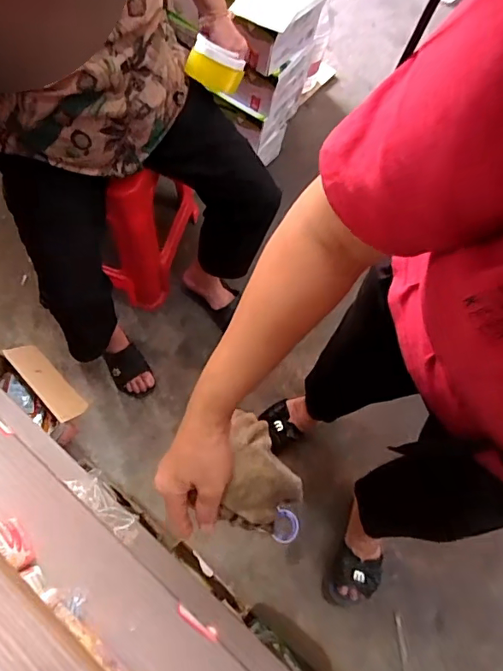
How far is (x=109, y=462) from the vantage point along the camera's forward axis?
3.868 ft

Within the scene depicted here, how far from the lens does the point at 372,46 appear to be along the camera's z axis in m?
1.708

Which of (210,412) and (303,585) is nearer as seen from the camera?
(210,412)

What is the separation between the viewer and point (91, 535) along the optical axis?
494 mm

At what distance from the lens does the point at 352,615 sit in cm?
117.9

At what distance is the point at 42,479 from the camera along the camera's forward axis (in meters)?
0.500

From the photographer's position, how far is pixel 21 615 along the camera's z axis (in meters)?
0.191

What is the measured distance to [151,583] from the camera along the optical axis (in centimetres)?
49.3

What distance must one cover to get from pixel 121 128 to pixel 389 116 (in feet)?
1.976

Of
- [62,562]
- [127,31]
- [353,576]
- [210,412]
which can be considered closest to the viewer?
[210,412]

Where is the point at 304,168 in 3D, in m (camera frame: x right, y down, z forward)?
(0.156, -0.540, 1.487)

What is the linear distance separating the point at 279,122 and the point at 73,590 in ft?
4.043

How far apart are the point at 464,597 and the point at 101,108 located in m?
1.290

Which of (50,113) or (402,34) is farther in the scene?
(402,34)

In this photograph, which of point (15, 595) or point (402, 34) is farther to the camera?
point (402, 34)

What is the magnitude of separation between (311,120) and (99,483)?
1.337 meters

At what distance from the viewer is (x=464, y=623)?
1.235 metres

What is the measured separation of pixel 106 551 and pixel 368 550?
0.824 m

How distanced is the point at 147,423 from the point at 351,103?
4.265ft

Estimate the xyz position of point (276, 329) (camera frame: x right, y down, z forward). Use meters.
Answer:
(0.017, -0.009, 0.393)

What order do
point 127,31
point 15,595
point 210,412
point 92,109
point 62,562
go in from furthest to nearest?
point 92,109 > point 127,31 > point 62,562 > point 210,412 > point 15,595

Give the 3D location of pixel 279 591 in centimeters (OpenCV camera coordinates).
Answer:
(4.7, 54.5, 115.5)

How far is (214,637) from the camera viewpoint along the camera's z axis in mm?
492
